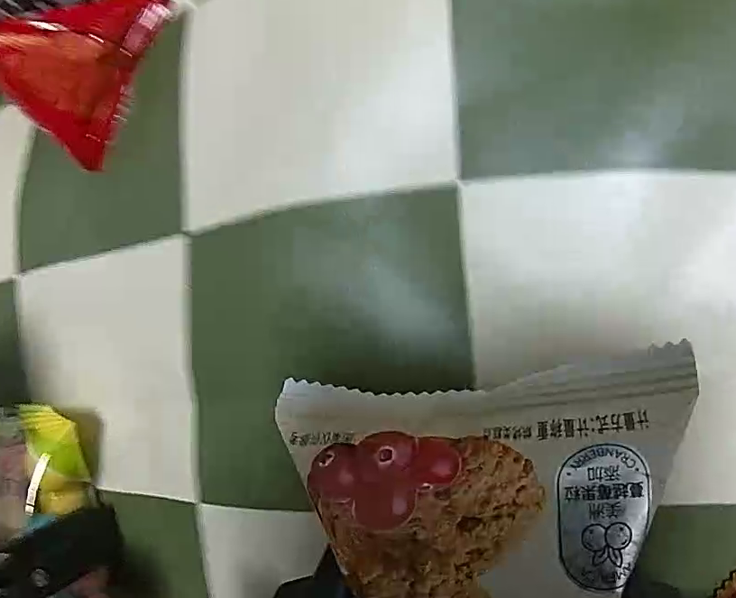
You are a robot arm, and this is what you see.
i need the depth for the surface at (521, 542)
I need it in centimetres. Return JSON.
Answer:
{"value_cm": 8.8}
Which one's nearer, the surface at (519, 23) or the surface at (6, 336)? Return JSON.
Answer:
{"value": "surface at (519, 23)"}
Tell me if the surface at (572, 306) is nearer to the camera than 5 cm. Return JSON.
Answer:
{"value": false}
